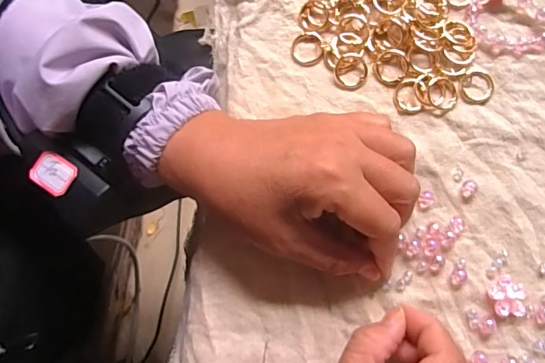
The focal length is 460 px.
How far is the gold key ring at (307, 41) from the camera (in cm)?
31.6
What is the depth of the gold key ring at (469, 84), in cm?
31.0
